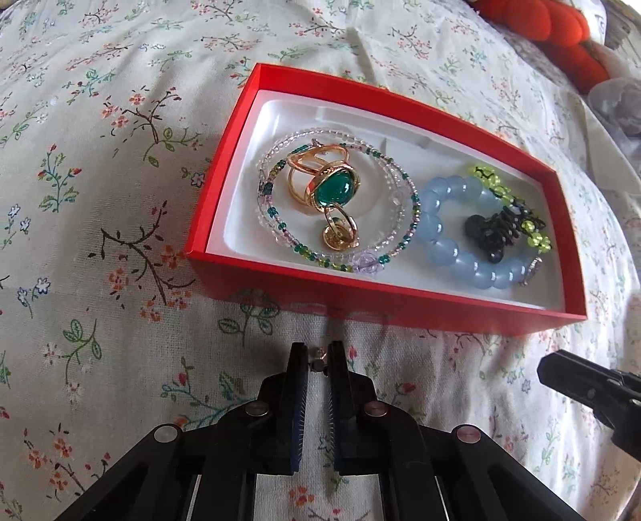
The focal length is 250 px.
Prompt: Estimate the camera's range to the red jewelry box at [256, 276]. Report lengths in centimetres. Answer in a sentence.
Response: The camera sees the red jewelry box at [256, 276] at a depth of 8.4 cm.

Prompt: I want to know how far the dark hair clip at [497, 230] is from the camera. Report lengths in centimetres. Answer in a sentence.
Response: Measured from the camera, the dark hair clip at [497, 230] is 11.0 cm away.

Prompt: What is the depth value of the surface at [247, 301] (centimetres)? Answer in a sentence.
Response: The camera sees the surface at [247, 301] at a depth of 12.0 cm.

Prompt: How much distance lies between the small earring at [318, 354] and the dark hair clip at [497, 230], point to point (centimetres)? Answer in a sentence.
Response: The distance of the small earring at [318, 354] from the dark hair clip at [497, 230] is about 9.8 cm.

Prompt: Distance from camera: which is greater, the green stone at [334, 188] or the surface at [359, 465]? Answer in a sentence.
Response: When the green stone at [334, 188] and the surface at [359, 465] are compared by camera distance, the farther is the green stone at [334, 188].

